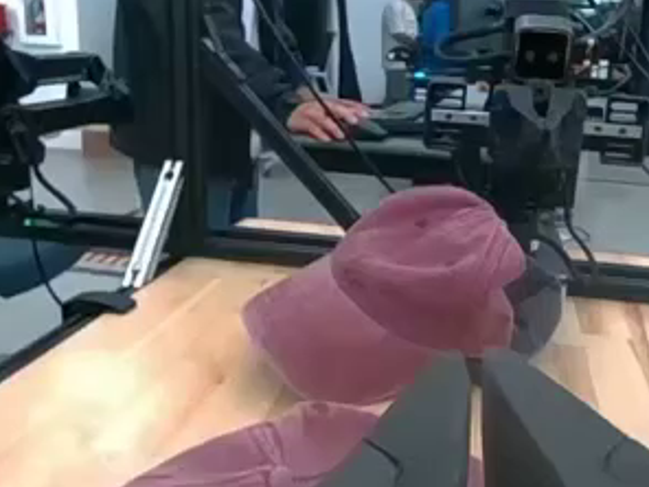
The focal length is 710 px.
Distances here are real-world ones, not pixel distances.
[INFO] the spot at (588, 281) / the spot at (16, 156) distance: 26.3 inches.
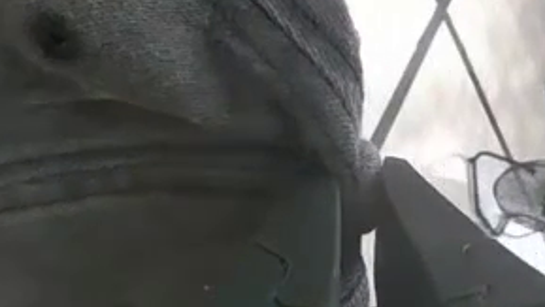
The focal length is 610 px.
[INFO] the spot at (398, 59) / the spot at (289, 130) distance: 101.6 inches.
